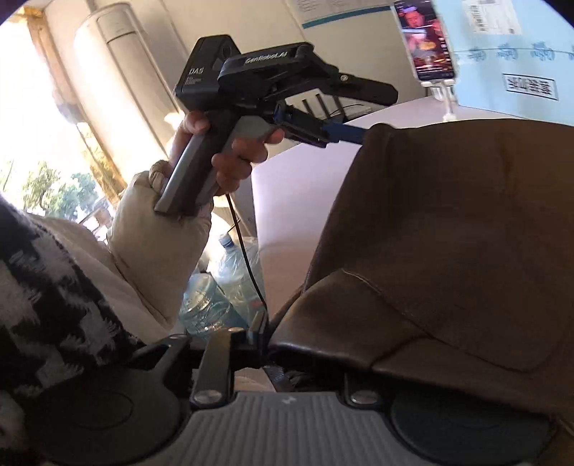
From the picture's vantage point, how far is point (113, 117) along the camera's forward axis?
3.614ft

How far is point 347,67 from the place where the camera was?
1.379 m

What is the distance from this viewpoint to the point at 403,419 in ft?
0.156

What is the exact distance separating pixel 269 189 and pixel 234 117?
28.8 centimetres

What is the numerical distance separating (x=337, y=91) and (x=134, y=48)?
1477mm

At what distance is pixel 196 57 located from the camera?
0.175 m

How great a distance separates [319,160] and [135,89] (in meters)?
1.204

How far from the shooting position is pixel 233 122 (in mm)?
196

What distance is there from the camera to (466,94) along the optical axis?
1.346 feet

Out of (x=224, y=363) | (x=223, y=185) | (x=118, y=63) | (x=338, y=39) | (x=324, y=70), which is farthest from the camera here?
(x=338, y=39)

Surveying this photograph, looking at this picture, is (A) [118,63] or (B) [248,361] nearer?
(B) [248,361]

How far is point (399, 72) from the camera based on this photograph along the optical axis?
139.8cm

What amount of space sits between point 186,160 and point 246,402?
0.199 meters

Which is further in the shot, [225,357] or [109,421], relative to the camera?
[225,357]

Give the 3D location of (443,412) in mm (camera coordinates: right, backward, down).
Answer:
(36, -47, 37)

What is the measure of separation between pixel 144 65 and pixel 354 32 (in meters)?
1.273

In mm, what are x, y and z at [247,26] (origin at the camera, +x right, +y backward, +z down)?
(-241, -1184, -1378)

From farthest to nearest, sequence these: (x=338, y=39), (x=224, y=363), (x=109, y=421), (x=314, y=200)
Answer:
(x=338, y=39) → (x=314, y=200) → (x=224, y=363) → (x=109, y=421)

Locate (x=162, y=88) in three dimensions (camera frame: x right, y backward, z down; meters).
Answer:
(-0.645, -1.092, -0.852)

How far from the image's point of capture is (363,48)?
130.6 centimetres

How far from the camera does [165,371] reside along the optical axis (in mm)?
64

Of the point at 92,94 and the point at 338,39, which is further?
the point at 338,39

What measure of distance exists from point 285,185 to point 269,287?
10.14 inches
